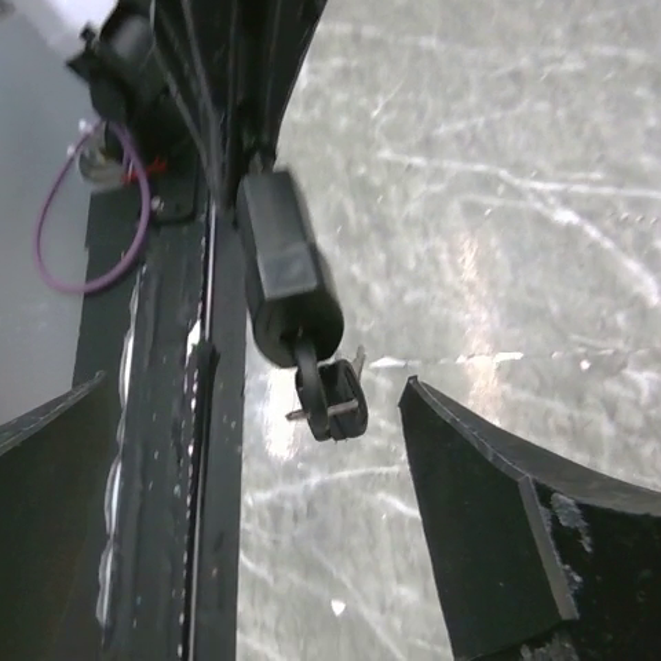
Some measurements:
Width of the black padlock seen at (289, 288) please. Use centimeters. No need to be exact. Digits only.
2
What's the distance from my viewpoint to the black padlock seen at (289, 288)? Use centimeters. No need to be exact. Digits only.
15
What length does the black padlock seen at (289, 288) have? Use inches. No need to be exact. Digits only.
2
